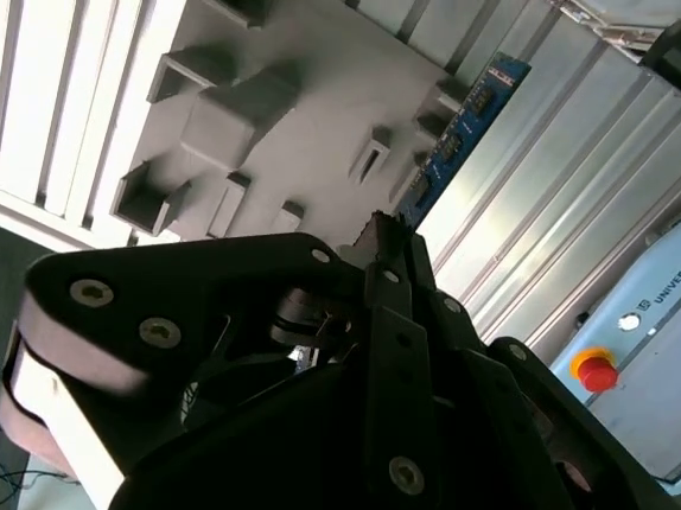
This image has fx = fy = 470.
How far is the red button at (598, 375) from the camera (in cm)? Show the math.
Real span ≈ 2.9 cm
Opposite edges: (598, 357), (598, 391)
Apparent span = 391 - 357 = 34 px
Depth = focal length · real span / apparent span = 470 · 2.9 / 34 = 40.1 cm
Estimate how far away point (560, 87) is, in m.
0.33
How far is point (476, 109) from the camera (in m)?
0.15
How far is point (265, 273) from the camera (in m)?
0.10
